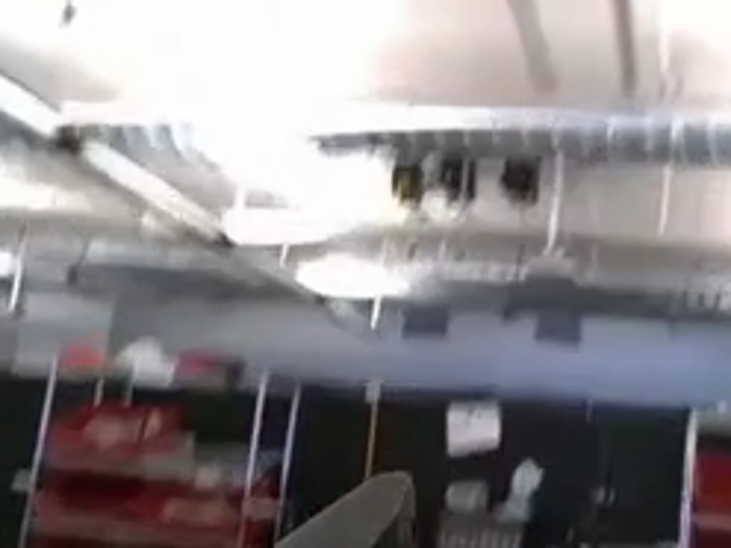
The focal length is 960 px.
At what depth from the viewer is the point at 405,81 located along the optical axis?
3.869 metres

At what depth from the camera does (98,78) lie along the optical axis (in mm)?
4201

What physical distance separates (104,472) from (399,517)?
5097 mm

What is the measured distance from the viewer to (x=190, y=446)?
4.948 metres

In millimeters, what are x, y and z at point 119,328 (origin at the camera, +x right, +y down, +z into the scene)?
(-1305, 308, 5438)

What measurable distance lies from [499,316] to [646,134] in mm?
1643

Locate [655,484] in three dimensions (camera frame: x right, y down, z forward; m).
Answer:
(1.401, 1.015, 4.401)

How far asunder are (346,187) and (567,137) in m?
1.189

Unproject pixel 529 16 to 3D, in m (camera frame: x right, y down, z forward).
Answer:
(0.583, -0.901, 3.378)

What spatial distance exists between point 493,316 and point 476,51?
1.842m

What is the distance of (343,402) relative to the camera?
16.461 ft

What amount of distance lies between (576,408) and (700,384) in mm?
648

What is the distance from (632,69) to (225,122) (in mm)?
1728

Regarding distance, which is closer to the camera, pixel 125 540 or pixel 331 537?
pixel 331 537

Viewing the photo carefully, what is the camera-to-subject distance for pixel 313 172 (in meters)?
4.552

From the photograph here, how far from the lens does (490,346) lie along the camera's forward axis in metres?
5.032

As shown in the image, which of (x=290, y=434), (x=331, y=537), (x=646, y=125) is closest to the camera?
(x=331, y=537)

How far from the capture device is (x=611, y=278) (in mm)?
4675

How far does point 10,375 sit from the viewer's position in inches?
210.29

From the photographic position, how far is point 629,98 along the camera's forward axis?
3.683 m

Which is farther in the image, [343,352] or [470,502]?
[343,352]

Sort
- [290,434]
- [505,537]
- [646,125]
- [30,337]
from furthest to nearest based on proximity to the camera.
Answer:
[30,337], [290,434], [505,537], [646,125]

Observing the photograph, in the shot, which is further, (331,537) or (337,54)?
(337,54)
